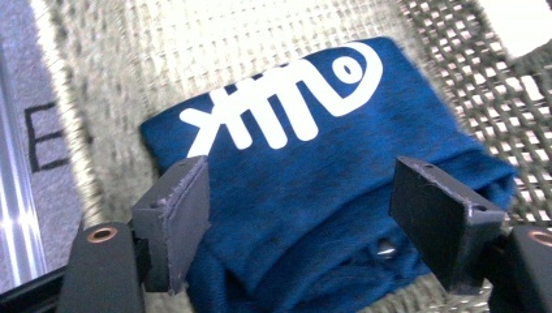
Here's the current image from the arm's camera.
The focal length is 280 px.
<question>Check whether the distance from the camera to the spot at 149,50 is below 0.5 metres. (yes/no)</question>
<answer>Yes</answer>
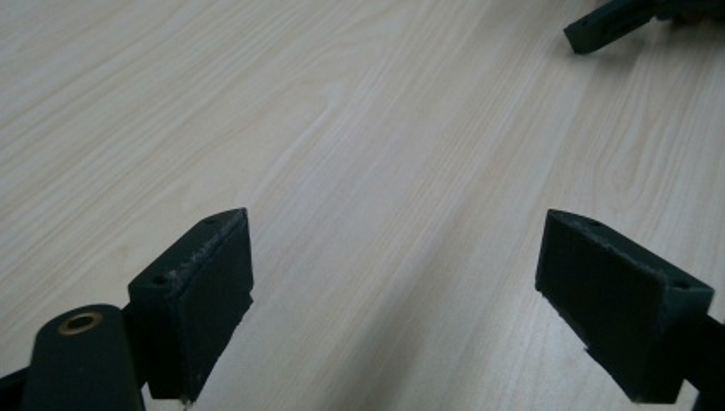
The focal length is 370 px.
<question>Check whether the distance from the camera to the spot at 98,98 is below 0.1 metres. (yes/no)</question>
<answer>No</answer>
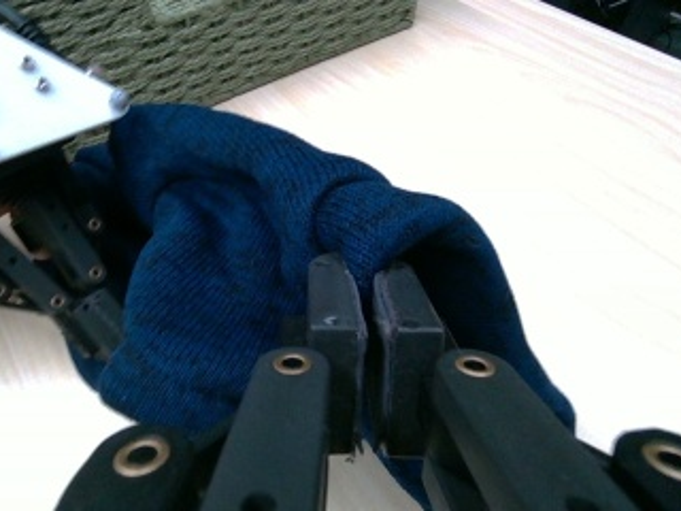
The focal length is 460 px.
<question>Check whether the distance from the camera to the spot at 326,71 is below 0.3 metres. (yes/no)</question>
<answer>No</answer>
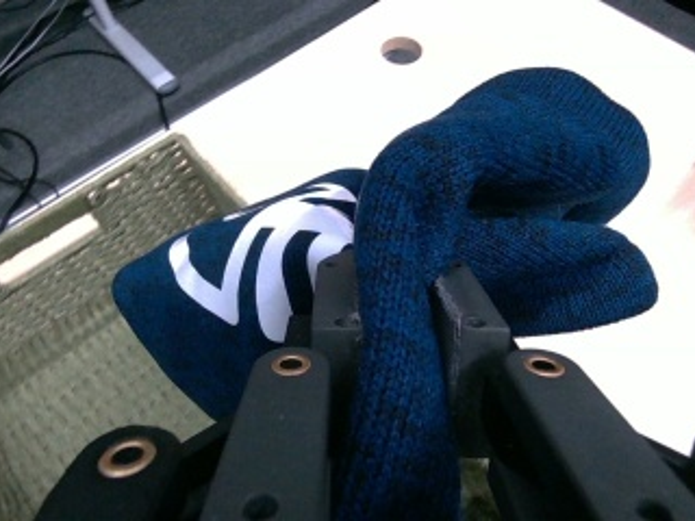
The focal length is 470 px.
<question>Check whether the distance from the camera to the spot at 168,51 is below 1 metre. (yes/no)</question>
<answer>No</answer>
